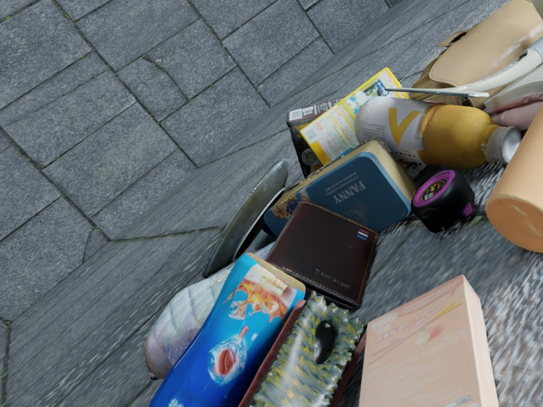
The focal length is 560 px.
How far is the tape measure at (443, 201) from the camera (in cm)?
53.1
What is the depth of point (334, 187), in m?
0.608
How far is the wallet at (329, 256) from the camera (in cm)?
55.8
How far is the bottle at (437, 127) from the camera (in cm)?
60.8
